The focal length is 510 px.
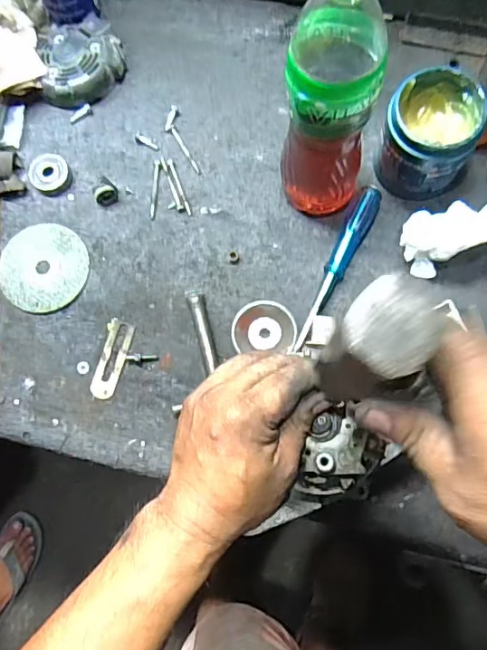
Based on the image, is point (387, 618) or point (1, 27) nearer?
point (1, 27)

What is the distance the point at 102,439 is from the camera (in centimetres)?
53.3

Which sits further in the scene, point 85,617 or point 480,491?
point 85,617

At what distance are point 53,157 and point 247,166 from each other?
22.5cm

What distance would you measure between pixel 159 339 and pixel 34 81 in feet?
1.119

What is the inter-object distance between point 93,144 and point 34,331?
0.234 meters

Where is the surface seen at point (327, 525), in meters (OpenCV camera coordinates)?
(0.196, 0.470, 1.206)

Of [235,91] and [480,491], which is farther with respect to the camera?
[235,91]

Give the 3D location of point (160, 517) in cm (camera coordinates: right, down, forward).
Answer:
(-5.5, 12.7, 34.0)

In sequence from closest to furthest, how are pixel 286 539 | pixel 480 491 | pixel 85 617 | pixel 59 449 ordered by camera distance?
pixel 480 491, pixel 85 617, pixel 59 449, pixel 286 539

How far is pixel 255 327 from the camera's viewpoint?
0.532 metres

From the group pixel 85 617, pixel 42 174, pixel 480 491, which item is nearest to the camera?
pixel 480 491

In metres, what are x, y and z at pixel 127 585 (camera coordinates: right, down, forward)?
(-0.073, 0.163, 0.322)

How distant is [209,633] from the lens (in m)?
0.727

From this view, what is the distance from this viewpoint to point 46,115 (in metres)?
0.625

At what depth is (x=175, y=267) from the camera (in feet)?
1.859

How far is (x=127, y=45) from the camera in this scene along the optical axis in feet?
2.102

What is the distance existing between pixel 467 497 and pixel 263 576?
114.8 cm

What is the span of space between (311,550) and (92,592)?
1030 mm

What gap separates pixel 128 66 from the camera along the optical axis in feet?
2.083

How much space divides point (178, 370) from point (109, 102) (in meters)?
0.341

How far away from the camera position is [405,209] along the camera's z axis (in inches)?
22.73

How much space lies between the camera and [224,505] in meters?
0.328
